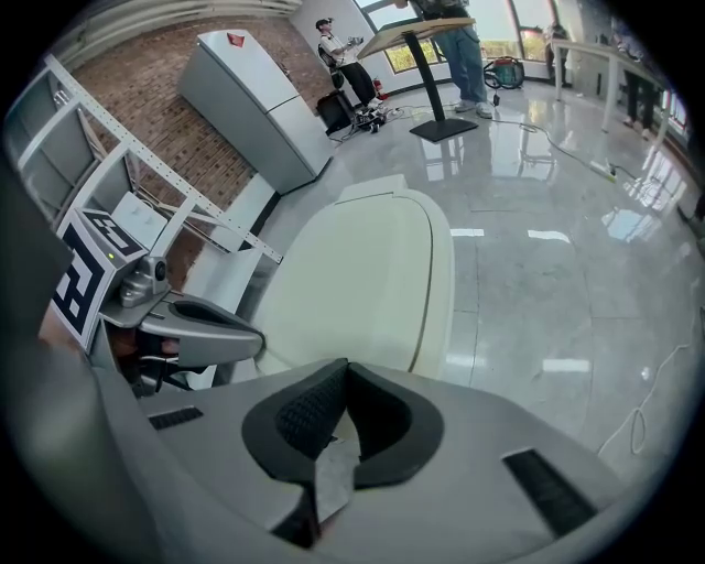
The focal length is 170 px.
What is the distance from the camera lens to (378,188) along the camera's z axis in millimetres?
203

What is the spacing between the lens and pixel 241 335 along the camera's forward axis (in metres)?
0.142

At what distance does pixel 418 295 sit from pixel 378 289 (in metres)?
0.032

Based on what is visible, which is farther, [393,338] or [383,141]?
[383,141]

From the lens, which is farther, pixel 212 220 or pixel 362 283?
pixel 212 220

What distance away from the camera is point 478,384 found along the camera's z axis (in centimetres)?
32.6

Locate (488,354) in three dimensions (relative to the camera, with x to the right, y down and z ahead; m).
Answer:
(0.369, 0.194, 0.345)

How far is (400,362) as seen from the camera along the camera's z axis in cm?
10.9

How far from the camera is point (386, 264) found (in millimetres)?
142

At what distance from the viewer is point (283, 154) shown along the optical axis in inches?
42.50

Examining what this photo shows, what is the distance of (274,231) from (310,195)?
405 millimetres

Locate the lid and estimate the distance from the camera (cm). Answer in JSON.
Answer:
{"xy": [362, 280], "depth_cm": 14.1}

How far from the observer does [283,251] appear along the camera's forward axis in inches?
40.44

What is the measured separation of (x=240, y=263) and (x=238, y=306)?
36.4 cm

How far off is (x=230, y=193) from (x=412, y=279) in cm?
166.3

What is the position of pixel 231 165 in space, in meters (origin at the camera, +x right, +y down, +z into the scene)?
(-1.038, -1.018, 1.108)

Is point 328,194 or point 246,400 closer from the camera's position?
point 246,400

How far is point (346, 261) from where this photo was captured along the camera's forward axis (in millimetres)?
154
